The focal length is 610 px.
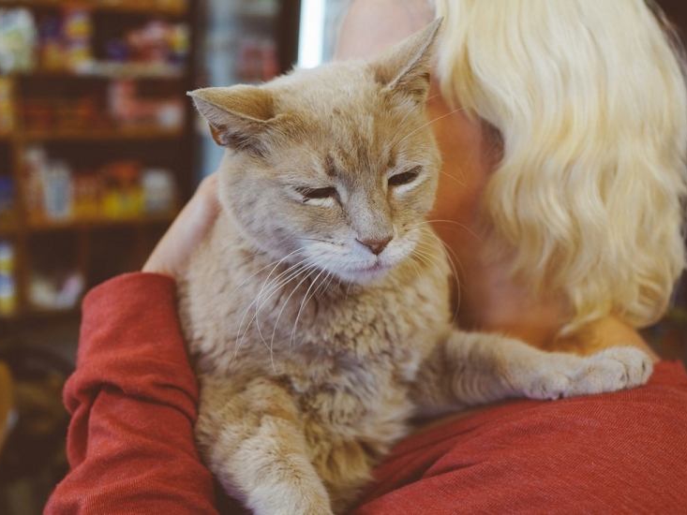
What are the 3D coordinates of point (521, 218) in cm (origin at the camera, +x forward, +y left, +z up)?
(104, -30, 7)

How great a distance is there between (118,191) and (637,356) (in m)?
3.25

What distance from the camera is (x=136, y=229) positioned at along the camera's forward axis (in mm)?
3756

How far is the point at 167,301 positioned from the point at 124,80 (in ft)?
9.36

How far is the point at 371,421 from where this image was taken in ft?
3.20

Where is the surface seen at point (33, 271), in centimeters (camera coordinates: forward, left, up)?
(356, 181, -8)

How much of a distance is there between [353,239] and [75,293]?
10.1ft

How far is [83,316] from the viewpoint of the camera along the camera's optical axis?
102 centimetres

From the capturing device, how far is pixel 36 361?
308cm

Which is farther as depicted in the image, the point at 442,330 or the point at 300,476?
the point at 442,330

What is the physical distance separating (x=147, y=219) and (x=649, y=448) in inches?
133

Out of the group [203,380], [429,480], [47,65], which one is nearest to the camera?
[429,480]

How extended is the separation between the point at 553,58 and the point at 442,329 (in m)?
0.48

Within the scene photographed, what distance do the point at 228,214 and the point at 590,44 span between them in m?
0.64

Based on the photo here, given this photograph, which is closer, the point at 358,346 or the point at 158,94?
the point at 358,346

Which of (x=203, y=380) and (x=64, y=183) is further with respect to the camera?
(x=64, y=183)

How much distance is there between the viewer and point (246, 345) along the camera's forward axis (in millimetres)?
917

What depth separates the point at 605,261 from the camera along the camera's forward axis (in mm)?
1047

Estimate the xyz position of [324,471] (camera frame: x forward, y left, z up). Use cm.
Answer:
(94, 3, -33)

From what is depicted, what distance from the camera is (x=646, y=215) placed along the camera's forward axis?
1080 mm

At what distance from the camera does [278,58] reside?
3.27 m

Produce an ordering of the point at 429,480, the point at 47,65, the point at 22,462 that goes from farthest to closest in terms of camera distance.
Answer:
the point at 47,65 → the point at 22,462 → the point at 429,480

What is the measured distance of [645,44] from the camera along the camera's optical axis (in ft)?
3.38
